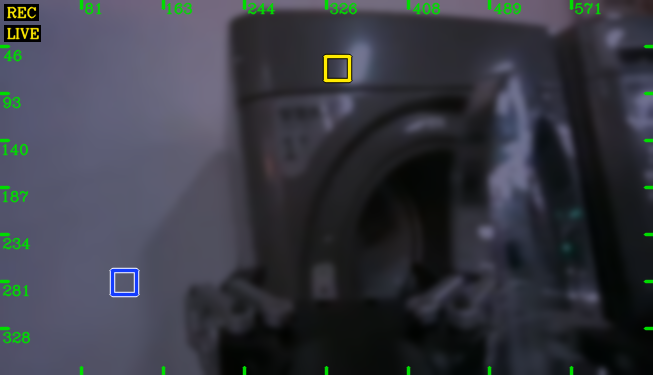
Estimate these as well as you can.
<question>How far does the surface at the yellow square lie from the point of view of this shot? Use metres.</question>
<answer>Roughly 0.533m</answer>
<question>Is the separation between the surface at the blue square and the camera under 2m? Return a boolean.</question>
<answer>True</answer>
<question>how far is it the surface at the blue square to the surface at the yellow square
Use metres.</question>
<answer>Roughly 1.061m</answer>
